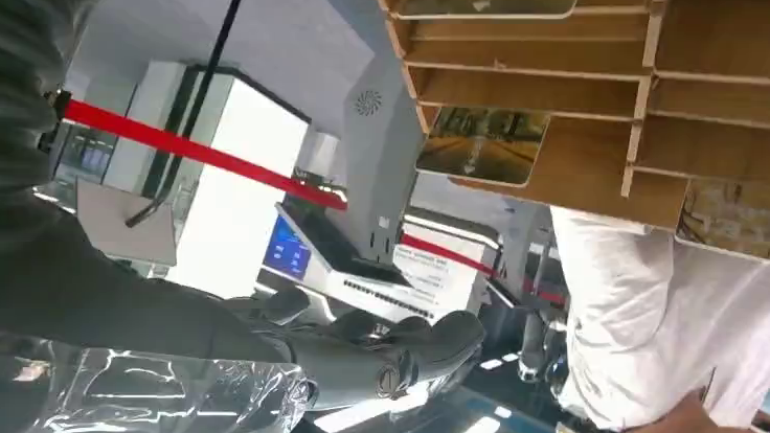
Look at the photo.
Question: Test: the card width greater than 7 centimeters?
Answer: no

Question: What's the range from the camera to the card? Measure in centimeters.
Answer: 18.1

